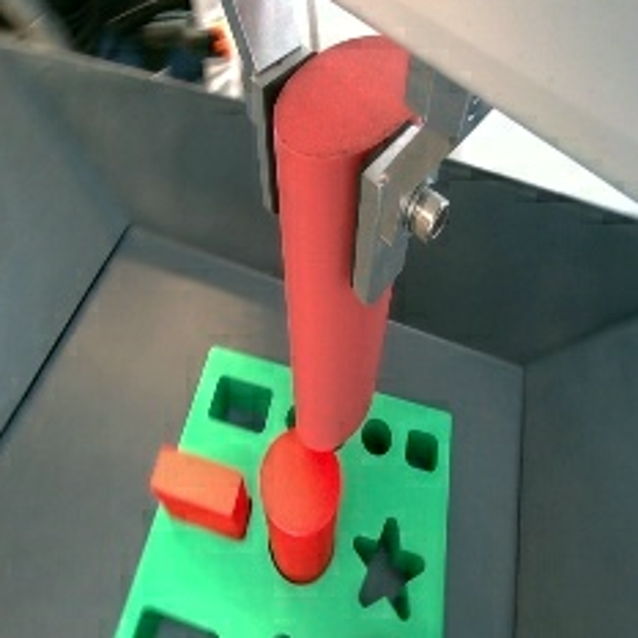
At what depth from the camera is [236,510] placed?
0.307 metres

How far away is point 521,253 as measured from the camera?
410 mm

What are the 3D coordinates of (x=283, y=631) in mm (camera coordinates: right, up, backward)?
(-26, -170, -310)

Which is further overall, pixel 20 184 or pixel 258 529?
pixel 20 184

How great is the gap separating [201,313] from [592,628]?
1.363ft

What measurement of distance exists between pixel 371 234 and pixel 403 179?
0.017m

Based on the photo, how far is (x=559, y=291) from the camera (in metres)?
0.416

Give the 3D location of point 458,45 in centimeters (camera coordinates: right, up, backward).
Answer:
(2.3, 3.5, -7.1)

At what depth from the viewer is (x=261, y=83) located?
135 millimetres

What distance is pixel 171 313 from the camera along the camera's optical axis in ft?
1.597

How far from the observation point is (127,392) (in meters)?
0.443

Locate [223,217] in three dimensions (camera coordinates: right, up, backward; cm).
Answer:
(-11.2, 8.9, -49.5)

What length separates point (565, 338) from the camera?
1.438 ft

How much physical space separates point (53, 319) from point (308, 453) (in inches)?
13.97

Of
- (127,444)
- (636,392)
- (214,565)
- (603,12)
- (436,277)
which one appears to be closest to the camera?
(603,12)

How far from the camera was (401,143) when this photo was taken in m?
0.116

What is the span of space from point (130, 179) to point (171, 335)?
159 millimetres

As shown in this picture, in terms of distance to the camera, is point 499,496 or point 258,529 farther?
point 499,496

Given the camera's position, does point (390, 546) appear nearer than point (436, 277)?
Yes

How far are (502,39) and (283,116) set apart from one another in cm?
7.1

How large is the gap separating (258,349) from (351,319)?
315mm

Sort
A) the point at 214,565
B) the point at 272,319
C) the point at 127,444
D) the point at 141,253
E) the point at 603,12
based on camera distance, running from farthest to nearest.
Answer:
1. the point at 141,253
2. the point at 272,319
3. the point at 127,444
4. the point at 214,565
5. the point at 603,12

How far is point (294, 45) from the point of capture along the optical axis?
139mm
